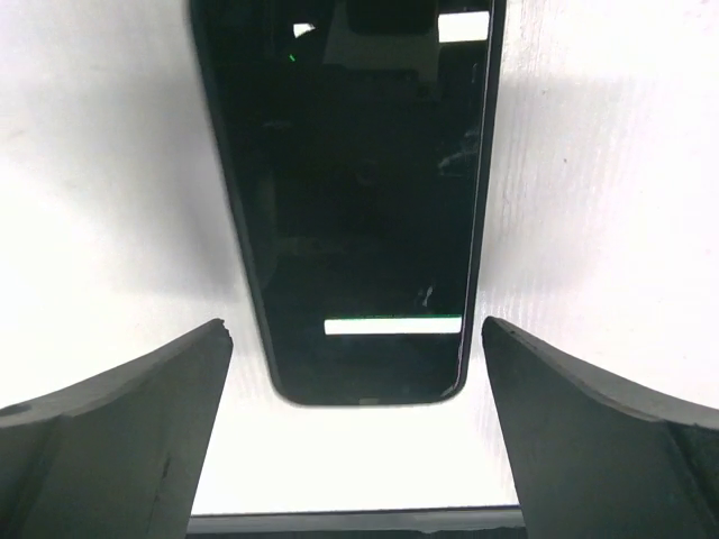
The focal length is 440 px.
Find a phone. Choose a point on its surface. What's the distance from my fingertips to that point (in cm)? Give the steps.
Where the fingertips would meet: at (356, 327), depth ~ 14.9 cm
Phone: at (353, 106), depth ~ 11.7 cm
Ahead = object depth - fingertip depth = 11.7 - 14.9 = -3.2 cm
Right of the fingertips ~ -0.1 cm
Down from the fingertips ~ -6.3 cm
Distance = sqrt(ahead**2 + right**2 + down**2) = sqrt((-3.2)**2 + (-0.1)**2 + (-6.3)**2) = 7.1 cm
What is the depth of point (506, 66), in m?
0.122
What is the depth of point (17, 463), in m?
0.058
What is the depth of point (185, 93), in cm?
12.6
